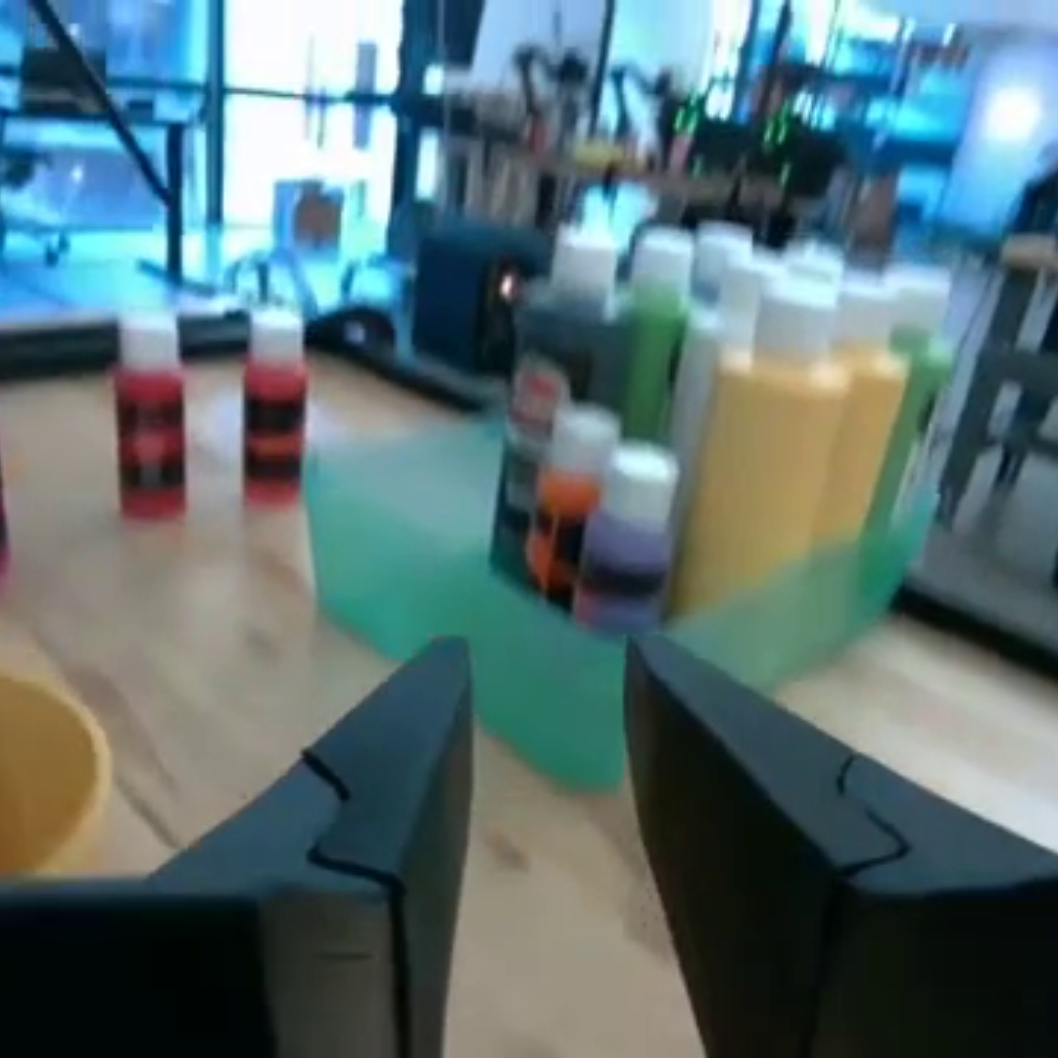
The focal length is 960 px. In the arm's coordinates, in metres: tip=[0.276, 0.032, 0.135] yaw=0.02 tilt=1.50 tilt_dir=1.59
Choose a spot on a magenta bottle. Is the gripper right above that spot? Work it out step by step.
Magenta bottle: pixel (630, 527)
Where the gripper would land: below the image
Offset right in the image ≈ 0.048 m
Offset up in the image ≈ 0.223 m
Image right, in the arm's axes = (cos(yaw), sin(yaw)) = (cos(0.02), sin(0.02)) = (1.000, 0.020)
Image up, in the arm's axes = (-sin(yaw), cos(yaw)) = (-0.020, 1.000)
Move = offset right · image right + offset up · image up = 0.048 · (1.000, 0.020) + 0.223 · (-0.020, 1.000) = (0.044, 0.224) m
New position = tip + move = (0.276, 0.032) + (0.044, 0.224) = (0.320, 0.256) m
Distance to move = √(0.044² + 0.224²) = 0.228 m
Lined up (within 0.02 m)? 0.228 ≥ 0.02, so no
